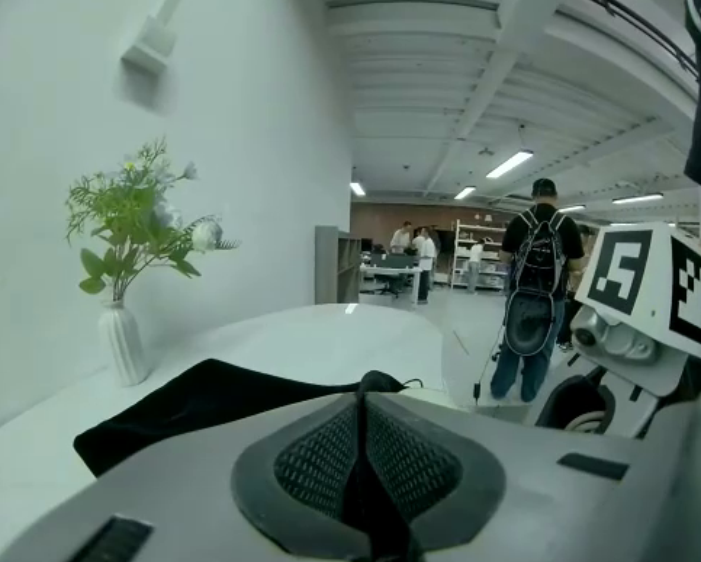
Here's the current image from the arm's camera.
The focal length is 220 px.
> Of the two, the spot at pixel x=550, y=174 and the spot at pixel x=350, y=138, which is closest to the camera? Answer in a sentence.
It looks like the spot at pixel x=350, y=138 is nearer.
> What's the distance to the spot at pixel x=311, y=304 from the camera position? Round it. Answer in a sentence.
That's 1.3m.
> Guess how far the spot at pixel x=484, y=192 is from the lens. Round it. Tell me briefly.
About 4.8m from the camera.
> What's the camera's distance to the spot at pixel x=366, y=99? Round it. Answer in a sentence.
I'd estimate 2.3m.
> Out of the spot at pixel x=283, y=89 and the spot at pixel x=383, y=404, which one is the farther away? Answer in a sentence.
The spot at pixel x=283, y=89 is the more distant one.
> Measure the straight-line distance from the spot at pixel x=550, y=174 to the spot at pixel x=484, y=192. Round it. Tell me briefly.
Roughly 1.7m.
